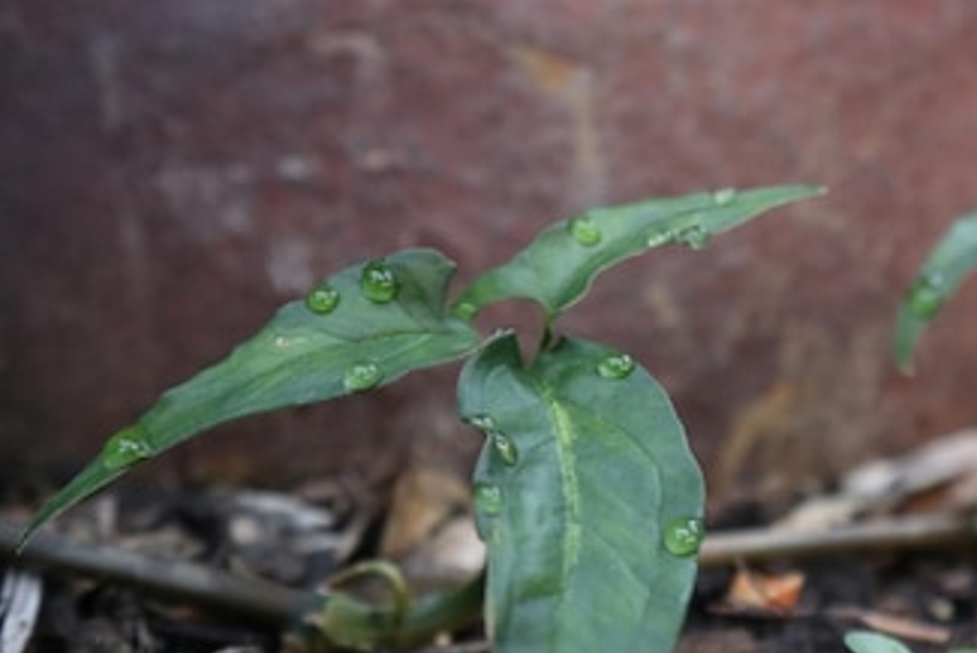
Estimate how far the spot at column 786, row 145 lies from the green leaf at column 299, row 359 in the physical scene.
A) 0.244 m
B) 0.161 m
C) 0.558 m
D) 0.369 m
B)
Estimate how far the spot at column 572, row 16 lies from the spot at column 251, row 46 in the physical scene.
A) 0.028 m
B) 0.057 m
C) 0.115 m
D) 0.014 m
B)
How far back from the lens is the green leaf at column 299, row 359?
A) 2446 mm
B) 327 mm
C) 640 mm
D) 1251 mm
B)
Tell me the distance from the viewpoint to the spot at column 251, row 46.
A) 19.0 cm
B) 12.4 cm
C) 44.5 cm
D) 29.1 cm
C)
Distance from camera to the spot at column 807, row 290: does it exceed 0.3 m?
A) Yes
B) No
A)
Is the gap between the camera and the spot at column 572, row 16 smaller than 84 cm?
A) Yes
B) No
A)
